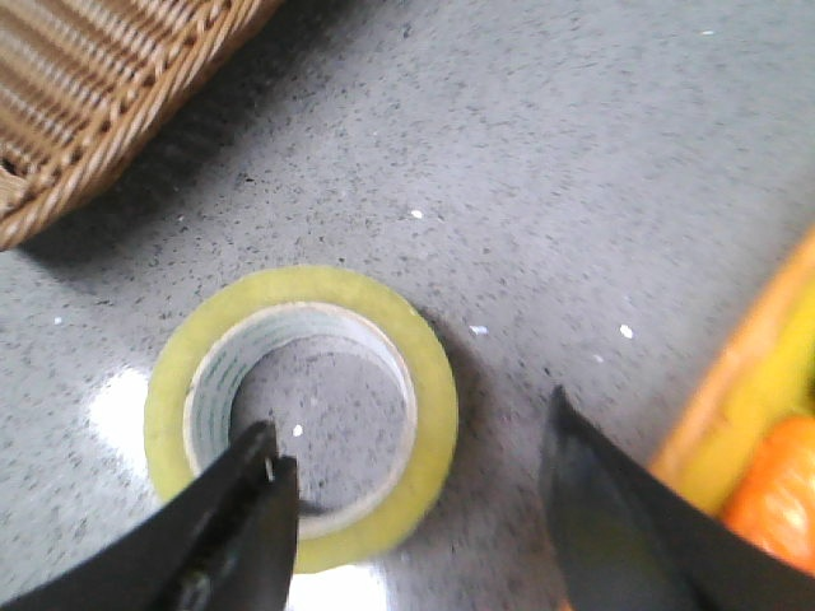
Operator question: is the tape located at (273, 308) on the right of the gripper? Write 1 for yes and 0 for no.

0

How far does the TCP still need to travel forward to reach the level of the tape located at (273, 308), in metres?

0.117 m or so.

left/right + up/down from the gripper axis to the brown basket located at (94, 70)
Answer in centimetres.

To center the brown basket located at (94, 70) on the tool axis, the gripper moves 13.4 cm left and 6.4 cm up.

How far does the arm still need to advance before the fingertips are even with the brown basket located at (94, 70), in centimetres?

18.3 cm ahead.

